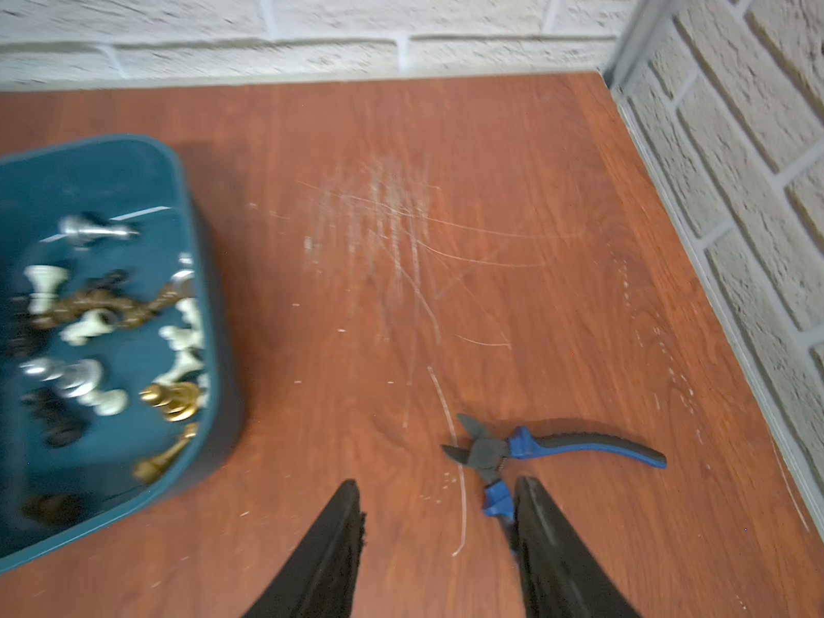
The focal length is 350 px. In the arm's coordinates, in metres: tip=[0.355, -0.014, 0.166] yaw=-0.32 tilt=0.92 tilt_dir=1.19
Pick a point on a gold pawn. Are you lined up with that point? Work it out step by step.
Gold pawn: pixel (151, 468)
Where the gripper would land if it went straight down: (427, 493)
Offset right in the picture ~ -0.175 m
Offset up in the picture ~ 0.011 m
Picture right, in the arm's axes = (cos(yaw), sin(yaw)) = (cos(-0.32), sin(-0.32)) = (0.949, -0.315)
Picture up, in the arm's axes = (-sin(yaw), cos(yaw)) = (0.315, 0.949)
Move = offset right * picture right + offset up * picture up = -0.175 * (0.949, -0.315) + 0.011 * (0.315, 0.949) = (-0.163, 0.066) m
Target = tip + move = (0.355, -0.014) + (-0.163, 0.066) = (0.192, 0.052) m
Distance to move = sqrt((-0.163)**2 + 0.066**2) = 0.176 m
Lined up (within 0.02 m)? 0.176 >= 0.02, so no
